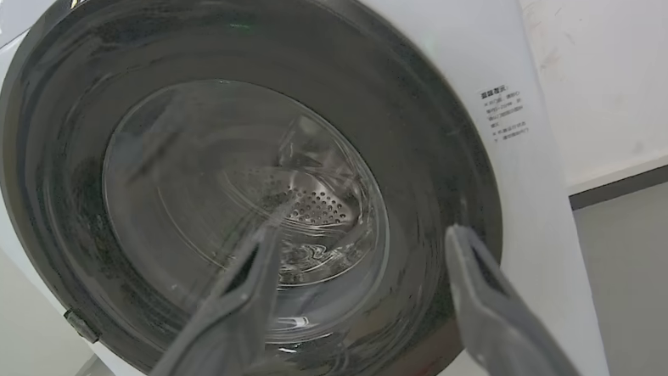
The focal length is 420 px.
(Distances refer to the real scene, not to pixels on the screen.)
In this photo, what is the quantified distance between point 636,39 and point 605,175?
0.987 feet

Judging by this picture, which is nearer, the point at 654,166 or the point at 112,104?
the point at 112,104

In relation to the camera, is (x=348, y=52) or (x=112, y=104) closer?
(x=348, y=52)

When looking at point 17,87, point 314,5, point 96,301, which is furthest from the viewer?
point 96,301

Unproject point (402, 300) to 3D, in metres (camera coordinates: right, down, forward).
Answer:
(0.070, 0.115, 0.419)

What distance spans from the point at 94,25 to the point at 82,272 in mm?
270

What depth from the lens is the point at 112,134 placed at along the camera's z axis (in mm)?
420

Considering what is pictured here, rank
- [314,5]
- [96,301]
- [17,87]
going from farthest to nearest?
[96,301] → [17,87] → [314,5]

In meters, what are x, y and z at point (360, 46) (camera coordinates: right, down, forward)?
(0.019, -0.102, 0.308)

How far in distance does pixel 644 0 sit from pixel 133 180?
95.4 cm

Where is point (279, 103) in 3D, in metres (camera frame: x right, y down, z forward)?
(-0.050, -0.079, 0.402)

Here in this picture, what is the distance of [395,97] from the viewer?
0.324 metres

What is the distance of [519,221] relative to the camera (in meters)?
0.388

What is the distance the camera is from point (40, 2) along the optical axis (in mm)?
404

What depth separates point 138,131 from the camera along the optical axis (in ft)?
1.401

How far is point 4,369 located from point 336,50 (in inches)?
61.08

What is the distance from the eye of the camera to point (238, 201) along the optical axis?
0.490 m

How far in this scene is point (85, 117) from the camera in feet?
1.325

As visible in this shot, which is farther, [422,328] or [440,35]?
[422,328]

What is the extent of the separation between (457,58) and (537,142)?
10.1 centimetres

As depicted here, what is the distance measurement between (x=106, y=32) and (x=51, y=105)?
9.8 centimetres

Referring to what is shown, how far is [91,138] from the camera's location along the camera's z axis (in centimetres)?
41.7

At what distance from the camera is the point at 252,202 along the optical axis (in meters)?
0.489
